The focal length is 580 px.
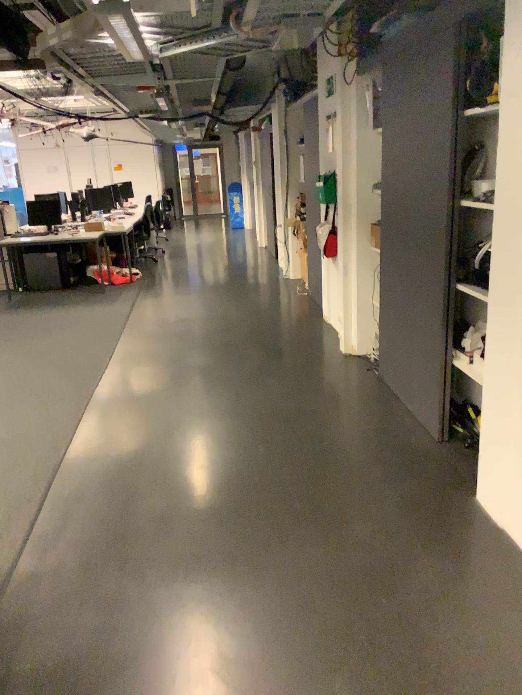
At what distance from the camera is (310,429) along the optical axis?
3350 millimetres

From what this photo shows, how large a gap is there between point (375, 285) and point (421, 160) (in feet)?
4.10

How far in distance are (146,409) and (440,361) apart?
1.86 m

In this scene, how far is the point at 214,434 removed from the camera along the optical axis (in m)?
3.35

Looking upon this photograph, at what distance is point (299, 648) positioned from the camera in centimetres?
185

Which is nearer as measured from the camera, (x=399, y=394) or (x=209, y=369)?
(x=399, y=394)

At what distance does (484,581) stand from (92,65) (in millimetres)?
3664

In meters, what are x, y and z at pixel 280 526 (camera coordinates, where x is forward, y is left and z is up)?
(2.46, -0.09, -0.80)

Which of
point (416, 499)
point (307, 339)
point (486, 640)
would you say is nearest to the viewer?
point (486, 640)

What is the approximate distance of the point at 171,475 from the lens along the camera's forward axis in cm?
293

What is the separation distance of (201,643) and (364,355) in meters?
2.80

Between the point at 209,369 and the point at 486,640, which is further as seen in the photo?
the point at 209,369

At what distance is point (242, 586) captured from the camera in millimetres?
2127

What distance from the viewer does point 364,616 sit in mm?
1955

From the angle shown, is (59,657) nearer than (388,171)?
Yes

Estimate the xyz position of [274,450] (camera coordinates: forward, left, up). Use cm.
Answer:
(312, -8, -60)

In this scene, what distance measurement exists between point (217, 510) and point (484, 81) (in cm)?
218

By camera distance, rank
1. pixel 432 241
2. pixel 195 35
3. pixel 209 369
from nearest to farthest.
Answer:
1. pixel 432 241
2. pixel 195 35
3. pixel 209 369

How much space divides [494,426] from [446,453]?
729mm

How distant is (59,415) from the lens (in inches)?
146

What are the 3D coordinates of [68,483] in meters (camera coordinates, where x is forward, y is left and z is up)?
(2.90, 0.97, -0.72)

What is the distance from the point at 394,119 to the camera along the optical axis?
10.9 feet

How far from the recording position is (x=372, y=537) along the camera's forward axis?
236 centimetres
